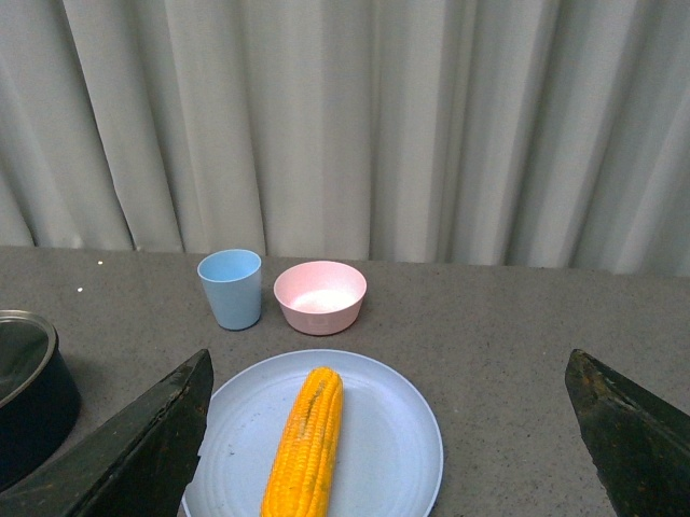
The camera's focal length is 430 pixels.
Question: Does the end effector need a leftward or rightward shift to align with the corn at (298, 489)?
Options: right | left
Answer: left

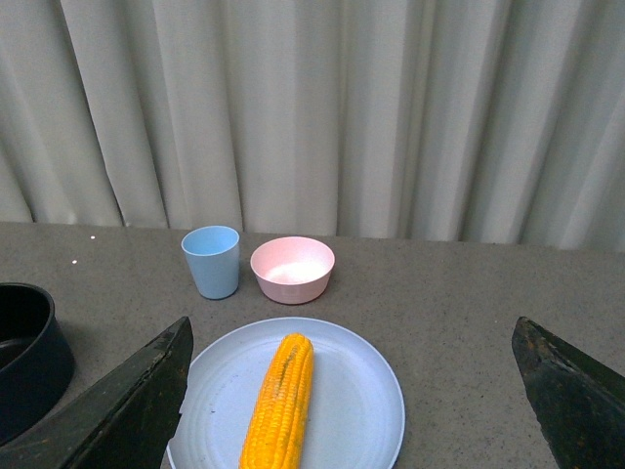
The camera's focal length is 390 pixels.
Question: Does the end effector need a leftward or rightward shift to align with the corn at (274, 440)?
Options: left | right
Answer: left

